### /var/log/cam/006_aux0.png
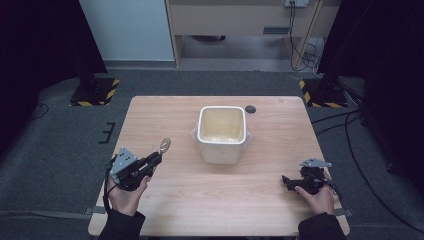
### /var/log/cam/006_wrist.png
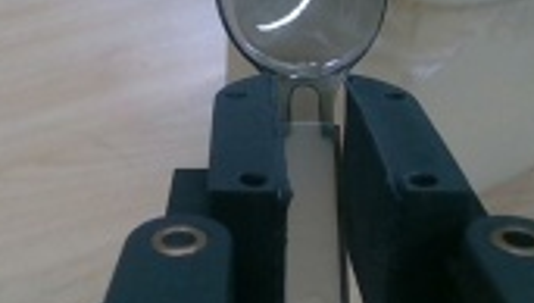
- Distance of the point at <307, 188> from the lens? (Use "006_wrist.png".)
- roughly 98 millimeters
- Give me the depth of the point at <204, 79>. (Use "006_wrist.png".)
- roughly 393 millimeters
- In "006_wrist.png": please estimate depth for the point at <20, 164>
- roughly 328 millimeters
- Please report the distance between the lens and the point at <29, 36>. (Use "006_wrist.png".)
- roughly 404 millimeters
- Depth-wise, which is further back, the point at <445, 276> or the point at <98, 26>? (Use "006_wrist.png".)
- the point at <98, 26>
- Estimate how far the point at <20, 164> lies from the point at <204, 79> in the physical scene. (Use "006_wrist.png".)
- roughly 116 millimeters
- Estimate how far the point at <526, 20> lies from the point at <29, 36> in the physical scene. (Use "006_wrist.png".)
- roughly 285 millimeters
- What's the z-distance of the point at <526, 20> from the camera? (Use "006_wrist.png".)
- roughly 254 millimeters
